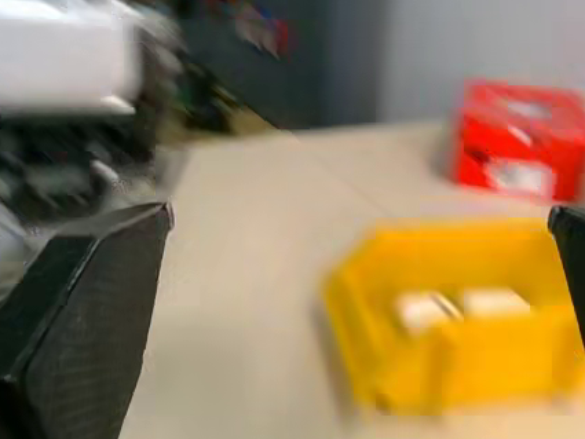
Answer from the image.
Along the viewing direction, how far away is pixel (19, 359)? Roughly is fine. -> Approx. 6 cm
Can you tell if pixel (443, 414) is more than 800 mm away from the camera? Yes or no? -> No
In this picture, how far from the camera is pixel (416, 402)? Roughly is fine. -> Approx. 35 cm
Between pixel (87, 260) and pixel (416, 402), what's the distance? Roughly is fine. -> Approx. 32 cm
